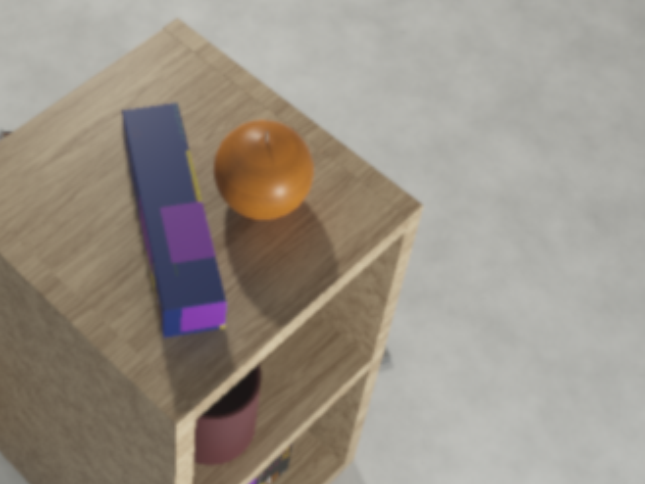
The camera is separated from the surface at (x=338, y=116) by 165.2 cm.
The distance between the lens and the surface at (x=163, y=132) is 96.4 cm.
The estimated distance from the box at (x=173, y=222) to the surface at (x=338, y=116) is 76.0 cm.
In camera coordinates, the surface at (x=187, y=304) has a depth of 88.2 cm.
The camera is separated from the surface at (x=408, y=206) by 99.5 cm.
